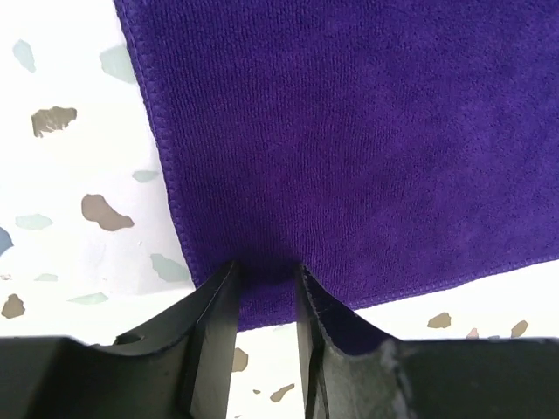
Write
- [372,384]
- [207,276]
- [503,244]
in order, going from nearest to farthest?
[372,384]
[207,276]
[503,244]

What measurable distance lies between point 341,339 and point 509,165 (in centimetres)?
13.7

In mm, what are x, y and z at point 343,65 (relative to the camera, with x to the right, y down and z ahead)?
(21, -52, 120)

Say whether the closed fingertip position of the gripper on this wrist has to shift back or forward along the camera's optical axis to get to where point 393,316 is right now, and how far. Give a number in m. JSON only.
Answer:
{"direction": "forward", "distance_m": 0.052}

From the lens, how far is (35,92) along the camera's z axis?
102 millimetres

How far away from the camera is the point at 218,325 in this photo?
0.094 m

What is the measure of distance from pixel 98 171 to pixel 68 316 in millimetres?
71

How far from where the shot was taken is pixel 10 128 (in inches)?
4.16

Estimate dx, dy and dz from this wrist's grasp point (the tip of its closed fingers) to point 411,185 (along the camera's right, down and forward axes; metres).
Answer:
(0.064, -0.036, 0.002)

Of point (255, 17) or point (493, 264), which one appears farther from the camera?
point (493, 264)

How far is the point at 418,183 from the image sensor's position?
151mm

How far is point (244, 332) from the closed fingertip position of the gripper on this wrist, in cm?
4.9

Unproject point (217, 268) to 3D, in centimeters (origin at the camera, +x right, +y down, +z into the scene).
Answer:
(-2.9, 2.4, 14.7)

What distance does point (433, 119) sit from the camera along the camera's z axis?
139 mm

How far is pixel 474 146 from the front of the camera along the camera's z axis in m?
0.149

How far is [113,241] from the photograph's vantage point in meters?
0.133

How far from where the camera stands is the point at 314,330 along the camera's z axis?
0.078 meters

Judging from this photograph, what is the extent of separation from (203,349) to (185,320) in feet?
0.041

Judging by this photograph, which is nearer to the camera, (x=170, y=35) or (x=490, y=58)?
(x=170, y=35)

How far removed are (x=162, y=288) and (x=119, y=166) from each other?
0.059 m

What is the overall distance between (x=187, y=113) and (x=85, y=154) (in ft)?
0.123

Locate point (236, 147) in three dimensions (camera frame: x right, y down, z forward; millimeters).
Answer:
(-18, -24, 125)

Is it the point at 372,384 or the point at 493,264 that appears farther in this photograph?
the point at 493,264

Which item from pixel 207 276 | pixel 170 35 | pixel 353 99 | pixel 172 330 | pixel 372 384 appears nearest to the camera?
pixel 372 384

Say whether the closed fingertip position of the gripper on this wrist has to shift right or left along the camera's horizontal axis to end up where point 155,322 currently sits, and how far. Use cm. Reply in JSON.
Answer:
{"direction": "left", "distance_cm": 2.4}

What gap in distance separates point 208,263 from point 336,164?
68 millimetres

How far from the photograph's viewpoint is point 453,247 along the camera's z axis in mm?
172
